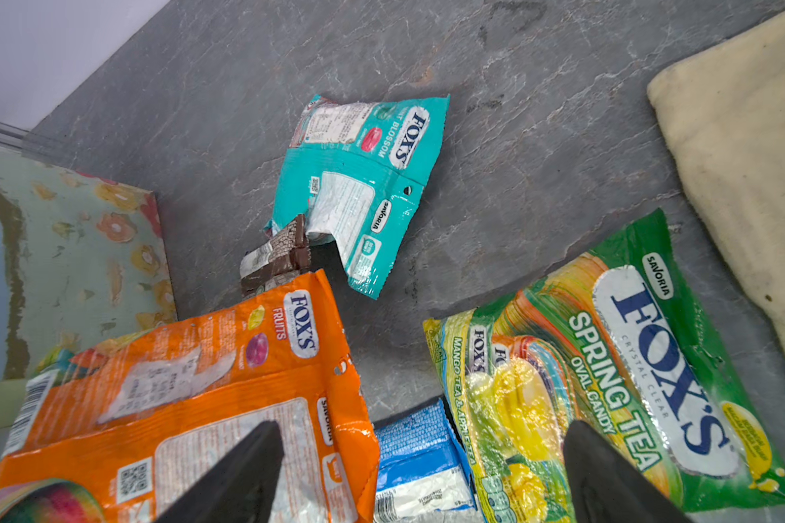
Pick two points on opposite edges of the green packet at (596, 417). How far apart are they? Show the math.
Physical size ≈ 14.0 cm
Edge pixels: (473, 476), (727, 355)
Size in the image = √((727 − 473)² + (476 − 355)²) = 281 px
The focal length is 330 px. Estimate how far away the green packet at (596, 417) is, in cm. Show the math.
Distance = focal length × physical size / size in the image = 330 × 14.0 / 281 = 16.4 cm
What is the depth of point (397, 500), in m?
0.22
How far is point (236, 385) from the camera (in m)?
0.15
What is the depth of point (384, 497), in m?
0.22
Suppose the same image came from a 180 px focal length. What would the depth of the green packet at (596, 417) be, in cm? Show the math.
Distance = focal length × physical size / size in the image = 180 × 14.0 / 281 = 9.0 cm
